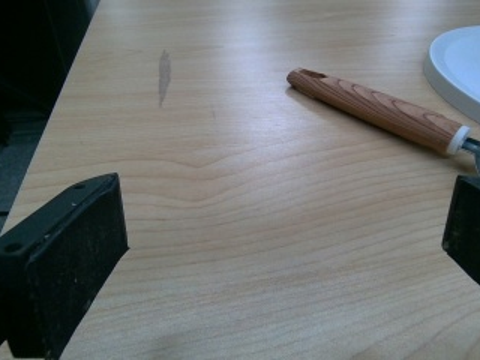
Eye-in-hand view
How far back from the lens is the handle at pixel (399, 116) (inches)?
7.5in.
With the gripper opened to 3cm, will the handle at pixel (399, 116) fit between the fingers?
Yep.
